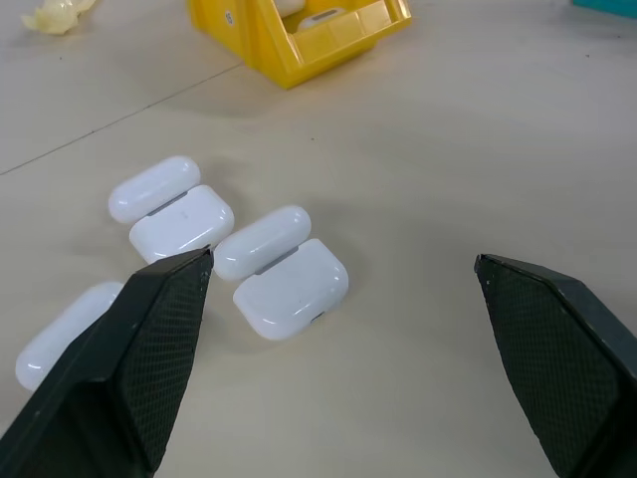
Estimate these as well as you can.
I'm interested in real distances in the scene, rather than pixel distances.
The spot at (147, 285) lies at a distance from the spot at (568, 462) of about 8 centimeters.
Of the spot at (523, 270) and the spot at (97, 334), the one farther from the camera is the spot at (523, 270).
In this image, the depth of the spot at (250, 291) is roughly 18 centimeters.
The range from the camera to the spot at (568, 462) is 7 centimeters.
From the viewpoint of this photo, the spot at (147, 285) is 7 centimeters away.
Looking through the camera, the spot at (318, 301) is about 18 centimeters away.
